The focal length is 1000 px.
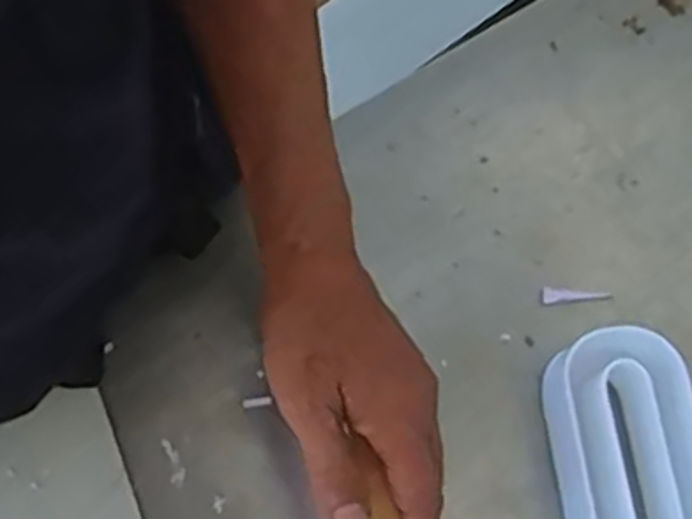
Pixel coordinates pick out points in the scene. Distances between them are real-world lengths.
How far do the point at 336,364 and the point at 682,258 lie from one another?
25.0 centimetres

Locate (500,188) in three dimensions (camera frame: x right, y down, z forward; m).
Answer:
(0.089, -0.041, 0.586)

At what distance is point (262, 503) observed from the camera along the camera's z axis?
0.519 m

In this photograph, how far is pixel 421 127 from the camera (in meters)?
0.594

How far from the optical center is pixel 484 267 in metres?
0.570

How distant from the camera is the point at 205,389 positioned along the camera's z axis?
53.5 centimetres

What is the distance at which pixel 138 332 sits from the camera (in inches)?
21.71

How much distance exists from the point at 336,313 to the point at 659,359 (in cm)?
18.6

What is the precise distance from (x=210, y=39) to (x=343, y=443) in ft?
0.591

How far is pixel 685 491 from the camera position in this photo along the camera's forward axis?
1.635ft

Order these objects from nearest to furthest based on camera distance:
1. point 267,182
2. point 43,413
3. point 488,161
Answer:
point 267,182
point 43,413
point 488,161

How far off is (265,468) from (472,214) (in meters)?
0.186

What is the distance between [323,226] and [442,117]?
190 mm

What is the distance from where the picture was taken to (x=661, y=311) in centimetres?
57.0

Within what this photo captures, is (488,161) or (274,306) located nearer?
(274,306)

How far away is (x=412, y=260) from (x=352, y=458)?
0.537 ft

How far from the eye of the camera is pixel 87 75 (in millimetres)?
346

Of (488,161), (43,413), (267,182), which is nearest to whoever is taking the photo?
(267,182)

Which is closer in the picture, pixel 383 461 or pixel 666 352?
pixel 383 461

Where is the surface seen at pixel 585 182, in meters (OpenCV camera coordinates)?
(0.138, -0.045, 0.590)

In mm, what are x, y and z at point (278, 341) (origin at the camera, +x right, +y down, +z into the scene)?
(-30, 35, 429)

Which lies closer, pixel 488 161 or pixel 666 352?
pixel 666 352

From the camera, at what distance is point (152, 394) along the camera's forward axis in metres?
0.531
